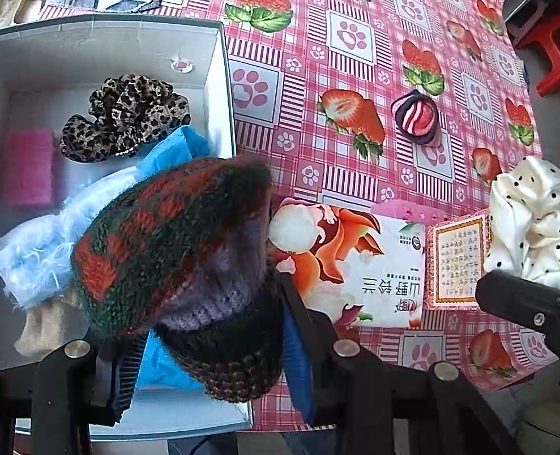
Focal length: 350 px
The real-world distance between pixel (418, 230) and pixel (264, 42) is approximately 25.6 cm.
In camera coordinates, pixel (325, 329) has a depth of 9.4 cm.
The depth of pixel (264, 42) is 35.0 cm.
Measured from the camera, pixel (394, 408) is 7.3 cm away.
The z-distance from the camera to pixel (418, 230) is 29.7 cm.
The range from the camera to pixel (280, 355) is 10.3 cm.
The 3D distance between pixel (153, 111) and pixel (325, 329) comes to 23.3 cm.
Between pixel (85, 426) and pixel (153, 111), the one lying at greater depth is pixel (153, 111).
